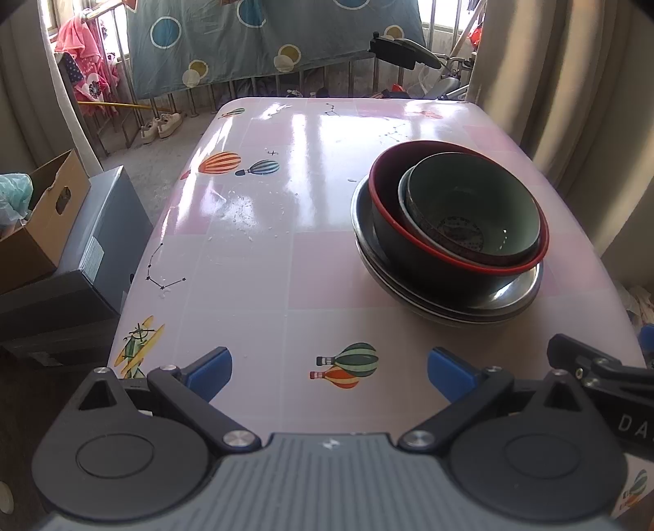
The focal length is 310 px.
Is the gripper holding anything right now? No, nothing
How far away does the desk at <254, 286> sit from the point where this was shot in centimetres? about 30cm
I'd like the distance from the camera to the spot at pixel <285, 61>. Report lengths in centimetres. about 144cm
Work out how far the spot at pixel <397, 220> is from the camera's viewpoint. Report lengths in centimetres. about 24cm
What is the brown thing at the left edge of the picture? It is an open cardboard box with a plastic bag in it.
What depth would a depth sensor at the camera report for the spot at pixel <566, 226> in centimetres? about 35cm
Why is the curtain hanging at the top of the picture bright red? It's grey-blue with circles, not red.
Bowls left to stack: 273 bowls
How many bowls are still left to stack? There are 273 bowls left to stack.
